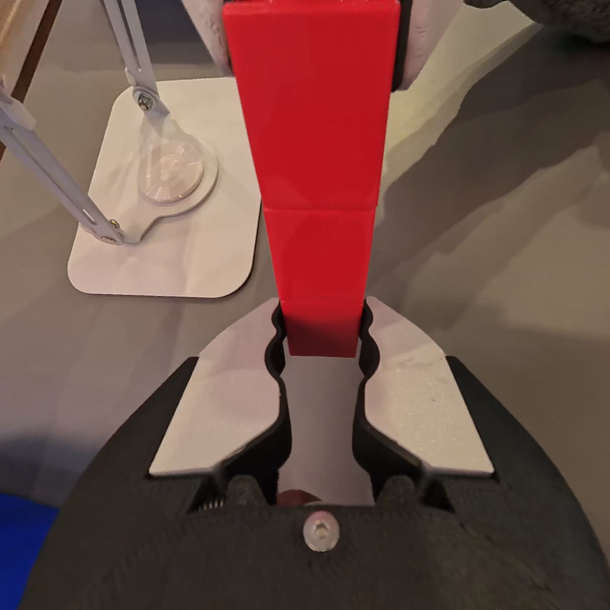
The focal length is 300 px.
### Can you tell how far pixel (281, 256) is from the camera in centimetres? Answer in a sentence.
Pixel (281, 256) sits about 9.4 cm away.

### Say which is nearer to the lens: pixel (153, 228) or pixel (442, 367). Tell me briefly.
Should be pixel (442, 367).

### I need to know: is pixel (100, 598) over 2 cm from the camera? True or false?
true

